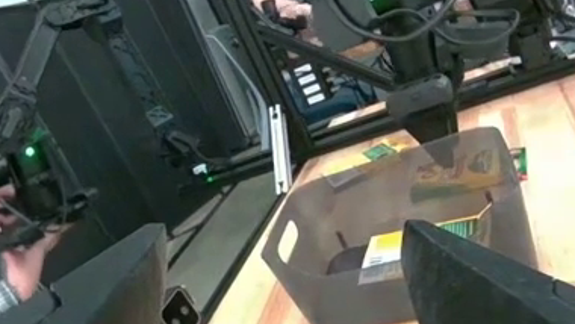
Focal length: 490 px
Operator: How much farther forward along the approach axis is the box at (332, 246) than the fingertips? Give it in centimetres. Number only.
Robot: 33.6
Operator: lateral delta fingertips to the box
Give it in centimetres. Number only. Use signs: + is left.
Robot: -7.0
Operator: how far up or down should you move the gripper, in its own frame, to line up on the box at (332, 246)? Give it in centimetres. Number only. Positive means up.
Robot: -18.7
